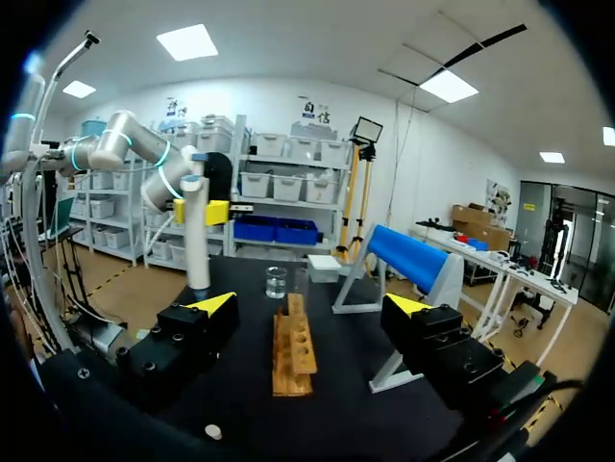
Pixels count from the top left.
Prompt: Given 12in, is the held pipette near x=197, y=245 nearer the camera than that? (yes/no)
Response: yes

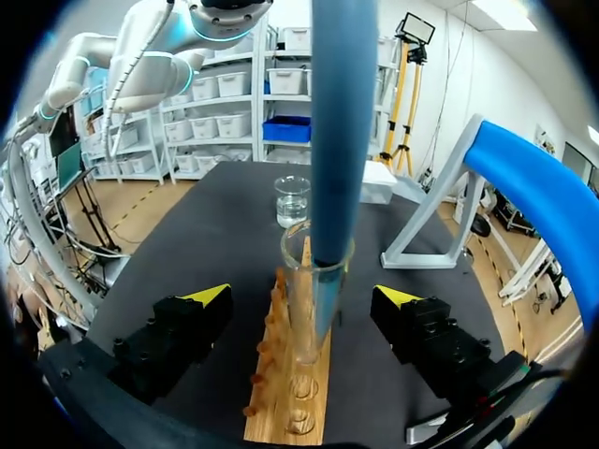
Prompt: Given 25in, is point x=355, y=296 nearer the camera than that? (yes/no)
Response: yes

